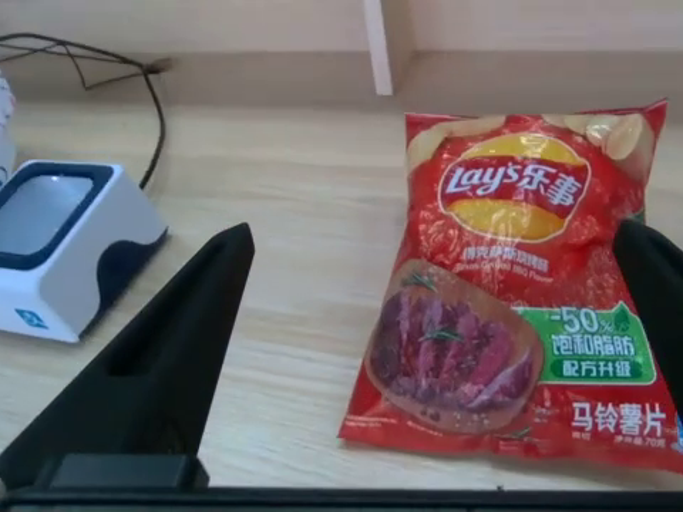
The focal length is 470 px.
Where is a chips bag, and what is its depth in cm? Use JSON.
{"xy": [510, 369], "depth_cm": 20.2}
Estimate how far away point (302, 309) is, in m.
0.310
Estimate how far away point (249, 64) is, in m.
0.584
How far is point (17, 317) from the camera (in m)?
0.304
